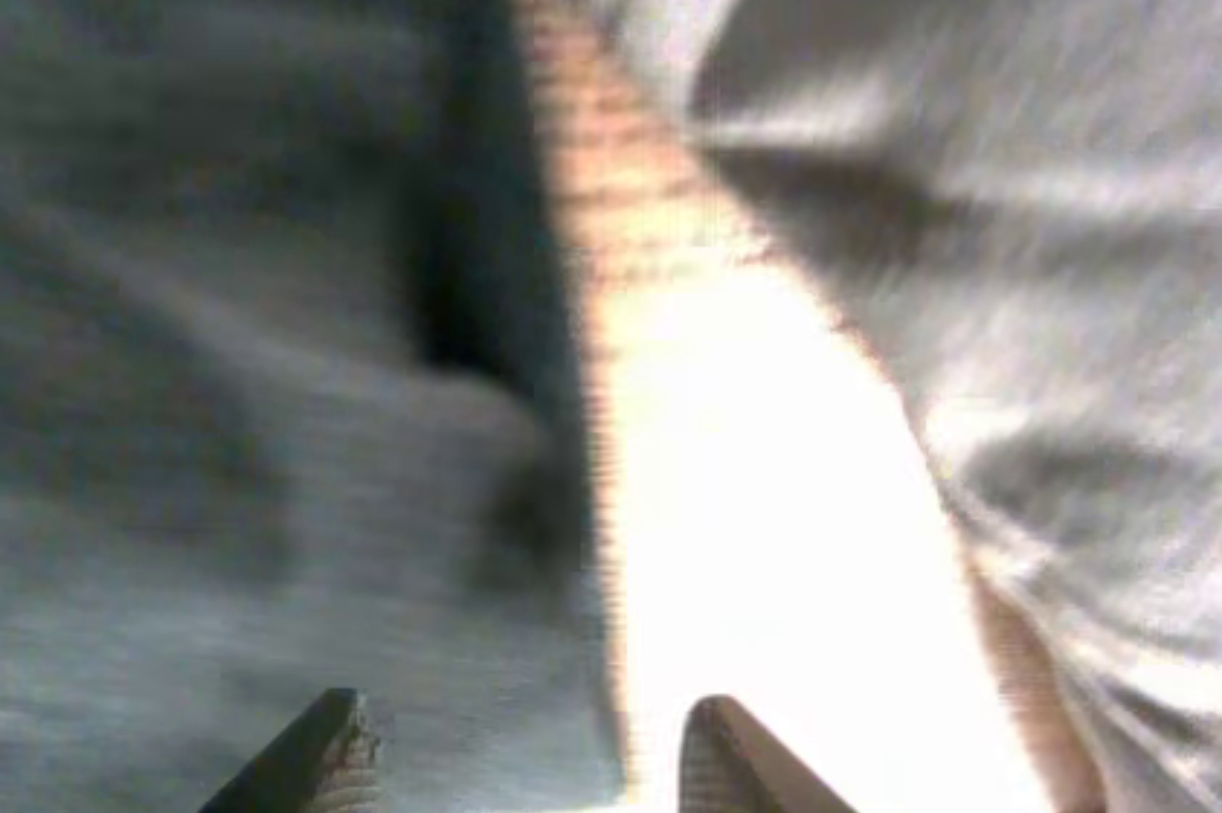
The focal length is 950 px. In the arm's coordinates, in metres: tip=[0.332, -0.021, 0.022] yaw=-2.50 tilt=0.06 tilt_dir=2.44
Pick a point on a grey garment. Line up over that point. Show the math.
Grey garment: pixel (1066, 94)
Where the gripper would land: (523, 546)
Offset right in the image: about 0.031 m
Offset up in the image: about 0.065 m
Image right, in the arm's axes = (cos(yaw), sin(yaw)) = (cos(-2.50), sin(-2.50)) = (-0.801, -0.598)
Image up, in the arm's axes = (-sin(yaw), cos(yaw)) = (0.598, -0.801)
Move = offset right * image right + offset up * image up = 0.031 * (-0.801, -0.598) + 0.065 * (0.598, -0.801) = (0.014, -0.071) m
New position = tip + move = (0.332, -0.021) + (0.014, -0.071) = (0.346, -0.092) m
Length of the move = sqrt(0.014^2 + (-0.071)^2) = 0.072 m
Already lined up (within 0.02 m)? 0.072 >= 0.02, so no
